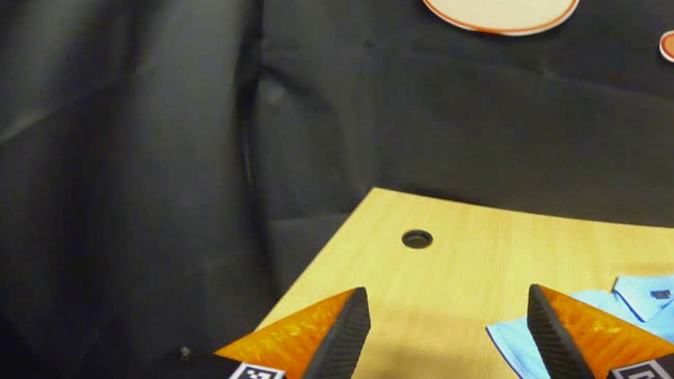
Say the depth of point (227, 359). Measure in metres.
Roughly 0.095 m.
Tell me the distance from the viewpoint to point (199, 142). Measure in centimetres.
Point (199, 142) sits about 57.7 cm away.
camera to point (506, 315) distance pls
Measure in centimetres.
Roughly 39.6 cm.
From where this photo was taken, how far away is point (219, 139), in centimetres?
The camera is 59.9 cm from point (219, 139).
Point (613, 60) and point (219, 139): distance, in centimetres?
Approximately 69.3 cm.
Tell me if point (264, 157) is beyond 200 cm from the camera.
No.
